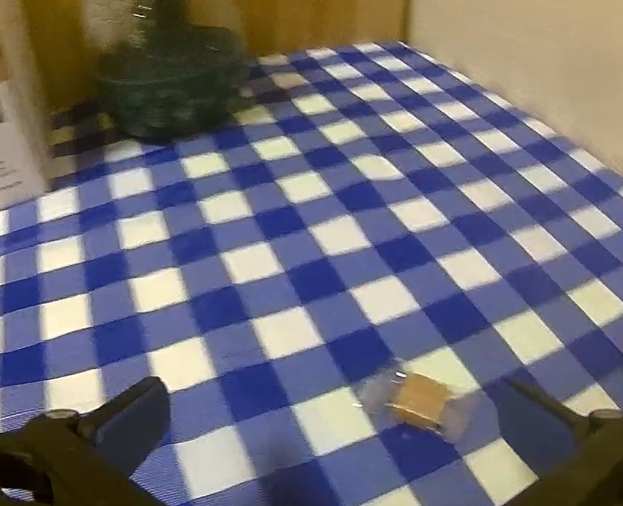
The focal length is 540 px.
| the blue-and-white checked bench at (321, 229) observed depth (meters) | 0.320 |
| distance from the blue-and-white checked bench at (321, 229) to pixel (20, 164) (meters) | 0.212 |
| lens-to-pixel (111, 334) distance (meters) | 0.261 |
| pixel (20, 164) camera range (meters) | 0.331 |
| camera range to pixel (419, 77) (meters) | 0.490 |
